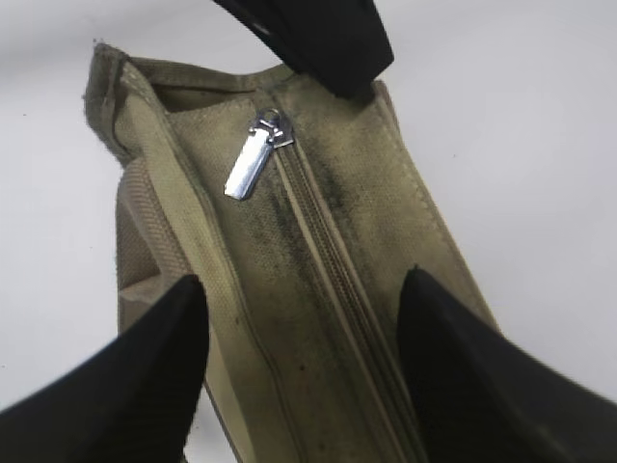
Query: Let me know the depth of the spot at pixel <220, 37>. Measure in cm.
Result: 36.6 cm.
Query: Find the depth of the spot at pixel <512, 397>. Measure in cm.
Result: 6.8 cm.
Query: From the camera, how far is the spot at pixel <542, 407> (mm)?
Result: 65 mm.
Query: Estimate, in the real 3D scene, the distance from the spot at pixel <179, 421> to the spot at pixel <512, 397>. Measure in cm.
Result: 6.3 cm.
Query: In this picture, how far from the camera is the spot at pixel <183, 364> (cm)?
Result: 9.7 cm.
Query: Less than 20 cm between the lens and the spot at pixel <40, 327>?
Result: No.
